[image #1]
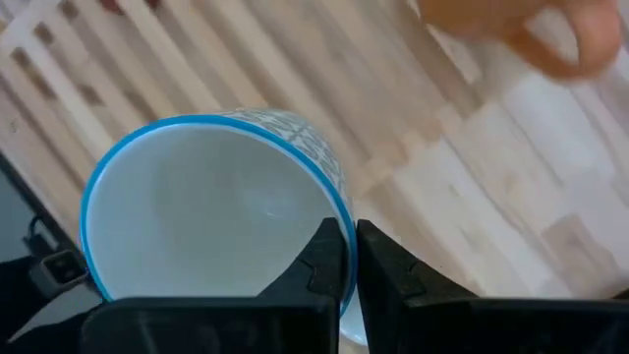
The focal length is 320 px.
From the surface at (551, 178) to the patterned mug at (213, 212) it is 38.1 centimetres.
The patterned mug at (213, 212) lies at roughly 13.8 centimetres from the camera.
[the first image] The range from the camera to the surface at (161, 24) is 22.4 centimetres.
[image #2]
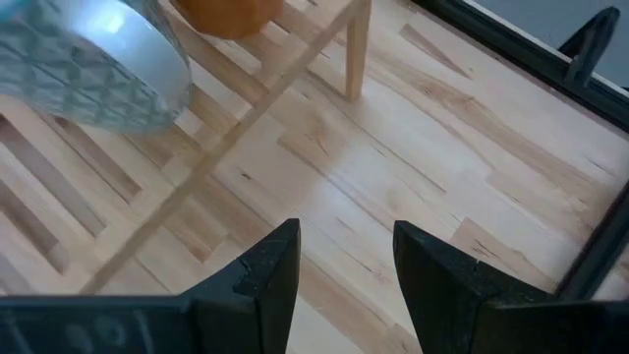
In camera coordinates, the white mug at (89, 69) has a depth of 12.5 centimetres.
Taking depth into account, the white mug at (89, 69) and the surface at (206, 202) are 25.4 centimetres apart.
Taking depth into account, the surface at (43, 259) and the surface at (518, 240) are 40.4 centimetres apart.
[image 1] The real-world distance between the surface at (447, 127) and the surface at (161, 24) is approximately 21.1 centimetres.
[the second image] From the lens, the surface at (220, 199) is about 36.5 centimetres away.
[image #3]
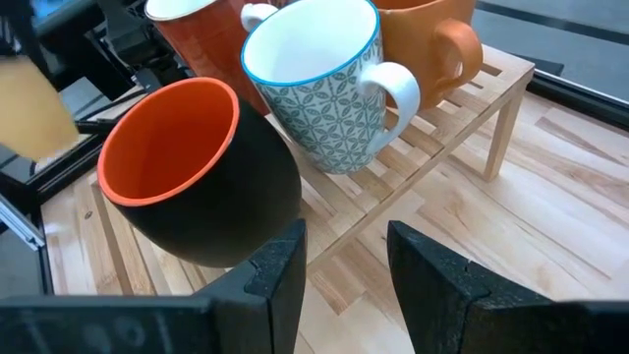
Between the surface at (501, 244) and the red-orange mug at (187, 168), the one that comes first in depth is the red-orange mug at (187, 168).
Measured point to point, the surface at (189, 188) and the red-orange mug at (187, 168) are 8.8 centimetres apart.
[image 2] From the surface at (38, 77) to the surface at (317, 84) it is 30.2 centimetres.
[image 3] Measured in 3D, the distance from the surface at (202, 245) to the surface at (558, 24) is 252.1 centimetres.
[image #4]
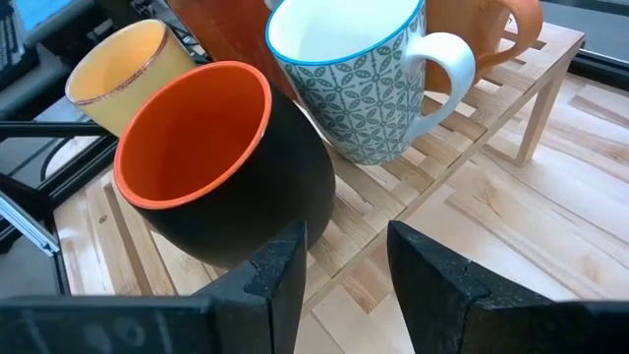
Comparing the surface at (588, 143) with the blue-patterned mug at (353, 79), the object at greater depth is the surface at (588, 143).
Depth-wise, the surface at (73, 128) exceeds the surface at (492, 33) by 37.7 centimetres.
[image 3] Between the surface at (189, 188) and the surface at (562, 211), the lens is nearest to the surface at (189, 188).
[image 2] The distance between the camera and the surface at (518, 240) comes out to 33.5 centimetres.
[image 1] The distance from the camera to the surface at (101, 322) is 3.4 centimetres.
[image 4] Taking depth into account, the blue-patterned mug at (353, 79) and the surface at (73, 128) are 63.0 centimetres apart.
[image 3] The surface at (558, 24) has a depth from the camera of 192.5 centimetres.
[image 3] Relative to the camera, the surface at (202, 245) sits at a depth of 17.5 centimetres.
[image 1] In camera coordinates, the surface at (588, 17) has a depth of 11.4 centimetres.
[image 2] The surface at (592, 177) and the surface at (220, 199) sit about 41.6 centimetres from each other.
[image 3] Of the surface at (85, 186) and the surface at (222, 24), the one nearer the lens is the surface at (222, 24).
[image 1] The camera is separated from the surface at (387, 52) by 20.6 centimetres.
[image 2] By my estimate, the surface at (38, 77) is 11.6 centimetres from the camera.
